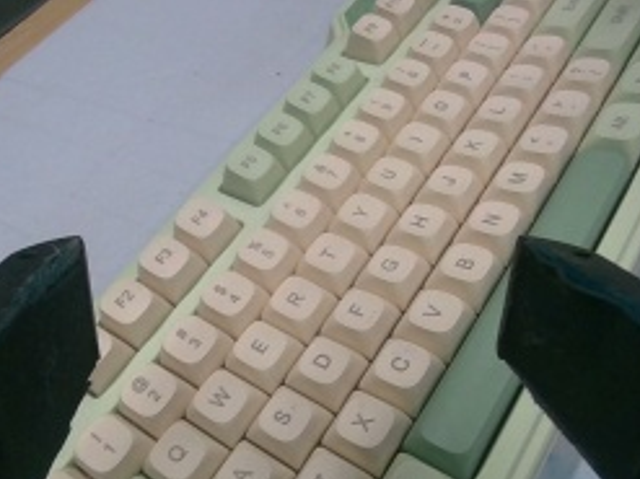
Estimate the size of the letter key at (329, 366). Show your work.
Actual size: about 1.7 cm
Opposite edges: (313, 396), (342, 344)
Size in pixels = sqrt((342 - 313)^2 + (396 - 344)^2) = 60 px
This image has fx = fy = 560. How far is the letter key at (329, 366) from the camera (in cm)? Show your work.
Distance from the camera = focal length * actual size / size in pixels = 560 * 1.7 / 60 = 15.9 cm
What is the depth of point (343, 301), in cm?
16.6
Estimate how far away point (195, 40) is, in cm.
34.0
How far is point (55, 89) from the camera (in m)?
0.349
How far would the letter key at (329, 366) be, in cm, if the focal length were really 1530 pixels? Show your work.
Distance from the camera = focal length * actual size / size in pixels = 1530 * 1.7 / 60 = 43.4 cm
